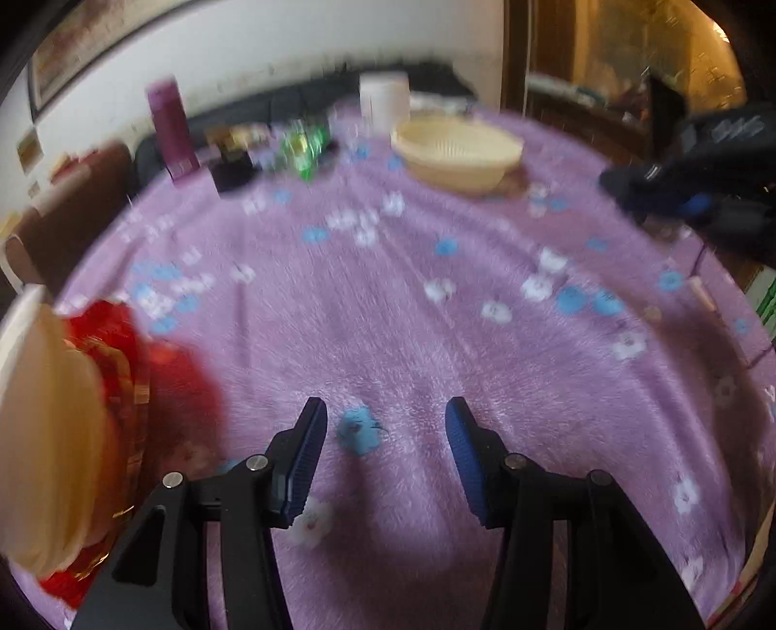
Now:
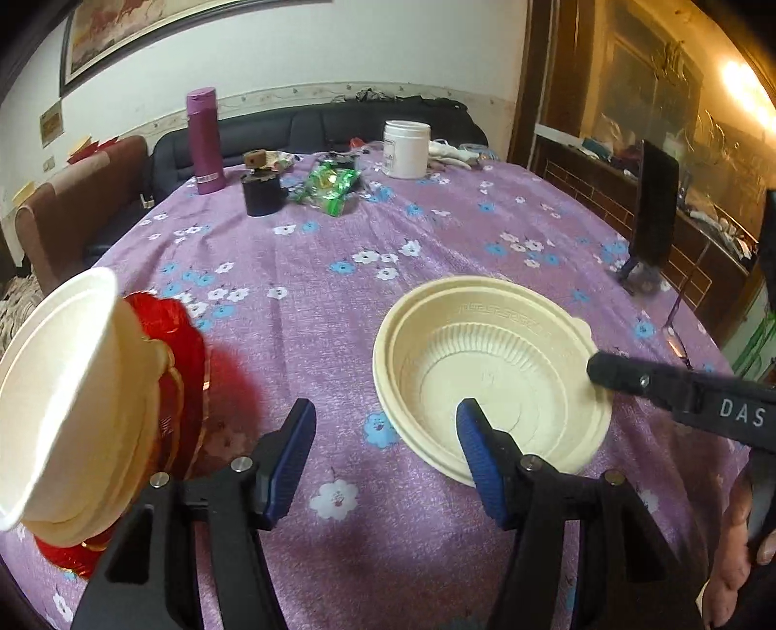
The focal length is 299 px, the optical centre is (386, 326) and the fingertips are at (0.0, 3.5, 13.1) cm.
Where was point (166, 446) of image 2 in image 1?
[120, 467]
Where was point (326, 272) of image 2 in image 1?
[297, 244]
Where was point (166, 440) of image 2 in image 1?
[119, 460]
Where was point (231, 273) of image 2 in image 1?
[199, 262]
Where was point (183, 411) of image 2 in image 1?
[132, 427]
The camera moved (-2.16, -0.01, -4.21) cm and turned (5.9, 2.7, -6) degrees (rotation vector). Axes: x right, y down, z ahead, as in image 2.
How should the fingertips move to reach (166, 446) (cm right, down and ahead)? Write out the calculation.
Same point in image 1: (120, 467)
Lens distortion: too large to triangulate
Depth by eye ≈ 11.5 cm
Right of the camera ≈ -11.5 cm
Down from the camera ≈ 6.3 cm
Offset = (right, down, depth) - fingertips = (-11.5, 6.3, 11.5) - (0.0, 3.5, 13.1) = (-11.5, 2.8, -1.6) cm
Would closing now pinch that exact spot? no
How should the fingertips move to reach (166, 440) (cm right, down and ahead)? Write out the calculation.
Same point in image 1: (119, 460)
Lens distortion: too large to triangulate
Depth by eye ≈ 11.7 cm
Right of the camera ≈ -11.6 cm
Down from the camera ≈ 6.0 cm
Offset = (right, down, depth) - fingertips = (-11.6, 6.0, 11.7) - (0.0, 3.5, 13.1) = (-11.6, 2.5, -1.4) cm
Would closing now pinch that exact spot? no
